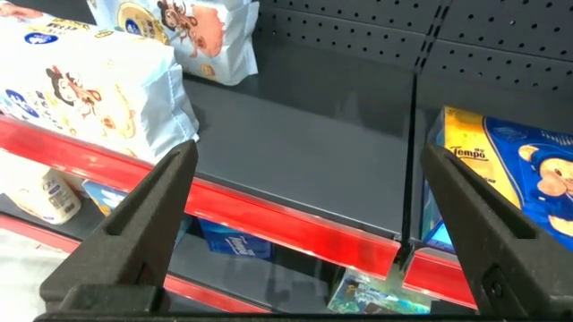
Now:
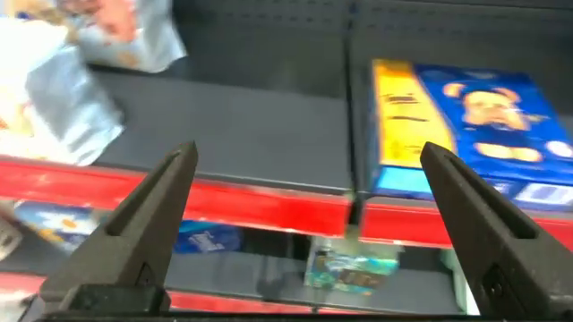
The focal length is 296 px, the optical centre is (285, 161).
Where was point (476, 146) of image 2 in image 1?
[547, 218]
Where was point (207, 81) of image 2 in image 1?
[275, 101]
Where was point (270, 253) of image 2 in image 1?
[298, 269]
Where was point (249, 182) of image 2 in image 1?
[304, 207]
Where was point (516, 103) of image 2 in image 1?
out of view
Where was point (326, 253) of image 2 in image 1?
[358, 284]
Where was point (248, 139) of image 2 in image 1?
[307, 165]
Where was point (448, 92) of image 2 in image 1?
[522, 155]
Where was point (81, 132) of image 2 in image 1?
[166, 139]
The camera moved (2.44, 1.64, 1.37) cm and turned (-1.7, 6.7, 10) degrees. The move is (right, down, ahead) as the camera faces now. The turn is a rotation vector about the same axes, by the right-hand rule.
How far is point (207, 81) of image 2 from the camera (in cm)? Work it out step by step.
Same point in image 1: (275, 101)
Lens distortion: small
With the camera's turn undone = (275, 101) rotated by (1.7, -6.7, -10) degrees = (229, 97)
Parallax in x = 229 − 207 = 22 px
Pixels from centre = 229 − 285 = -56 px
Depth = (focal length × move right − pixels from centre × move ahead) / parallax = (296 × 2.44 − (-56) × 1.37) / 22 = (722.24 − (-76.72)) / 22 = 798.96 / 22 = 36.3 cm
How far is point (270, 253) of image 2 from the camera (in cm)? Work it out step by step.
Same point in image 1: (298, 269)
Lens distortion: small
With the camera's turn undone = (298, 269) rotated by (1.7, -6.7, -10) degrees = (281, 258)
Parallax in x = 281 − 270 = 11 px
Pixels from centre = 281 − 285 = -4 px
Depth = (focal length × move right − pixels from centre × move ahead) / parallax = (296 × 2.44 − (-4) × 1.37) / 11 = (722.24 − (-5.48)) / 11 = 727.72 / 11 = 66.2 cm
